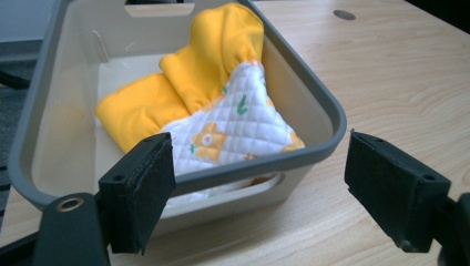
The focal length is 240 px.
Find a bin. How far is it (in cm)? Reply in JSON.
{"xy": [104, 45], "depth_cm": 29.7}
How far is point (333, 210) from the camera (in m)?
0.211
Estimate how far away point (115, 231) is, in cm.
6.6
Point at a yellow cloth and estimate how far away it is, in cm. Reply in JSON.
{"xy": [161, 99], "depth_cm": 22.7}
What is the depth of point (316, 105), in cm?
18.6
